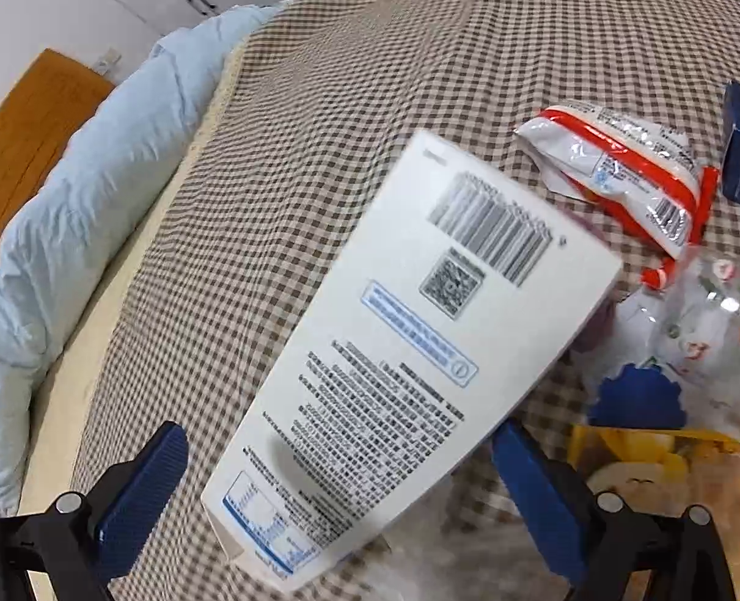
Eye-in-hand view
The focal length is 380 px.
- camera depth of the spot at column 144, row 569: 27.5 cm
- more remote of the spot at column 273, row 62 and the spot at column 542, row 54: the spot at column 273, row 62
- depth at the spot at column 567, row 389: 17.3 cm
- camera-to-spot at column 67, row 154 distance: 55.6 cm
